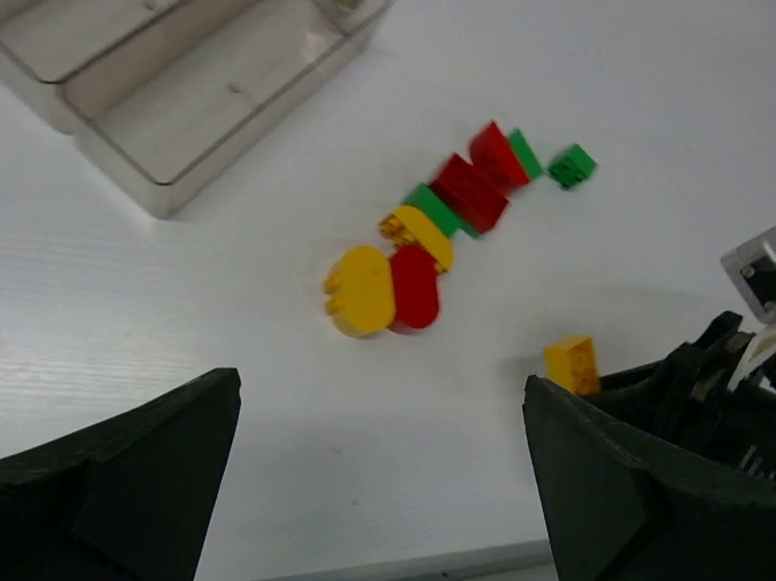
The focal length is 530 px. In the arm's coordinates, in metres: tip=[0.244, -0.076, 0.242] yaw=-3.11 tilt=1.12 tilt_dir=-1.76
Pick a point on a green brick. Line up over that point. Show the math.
Green brick: at (572, 166)
Going straight down, the gripper lands at: (251, 408)
Error right in the picture ≈ 0.268 m
Error up in the picture ≈ 0.224 m
Picture right, in the arm's axes = (cos(yaw), sin(yaw)) = (cos(-3.11), sin(-3.11)) = (-1.000, -0.032)
Picture up, in the arm's axes = (-sin(yaw), cos(yaw)) = (0.032, -1.000)
Move = error right × picture right + error up × picture up = 0.268 × (-1.000, -0.032) + 0.224 × (0.032, -1.000) = (-0.261, -0.233) m
Goal = tip + move = (0.244, -0.076) + (-0.261, -0.233) = (-0.017, -0.309) m
Length of the move = √((-0.261)² + (-0.233)²) = 0.350 m
Lined up to begin with (within 0.02 m)? 0.350 ≥ 0.02, so no
